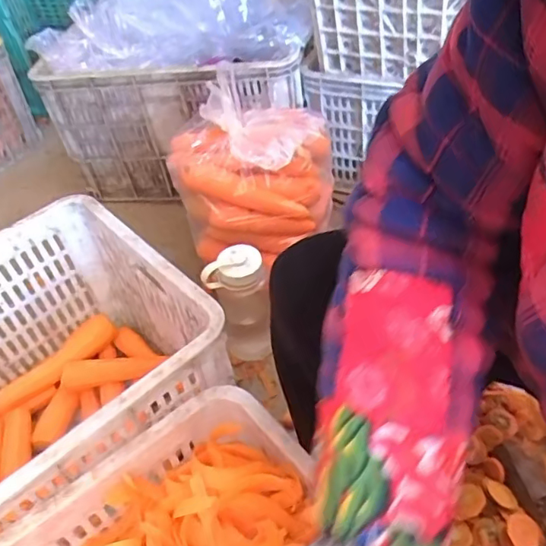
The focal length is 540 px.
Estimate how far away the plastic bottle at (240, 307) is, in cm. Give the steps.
Edge pixels: (224, 249), (267, 356)
Actual size ≈ 17.7 cm
Size in pixels = √((267 - 224)² + (356 - 249)²) = 115 px
Distance from the camera = focal length · actual size / size in pixels = 540 · 17.7 / 115 = 83.1 cm
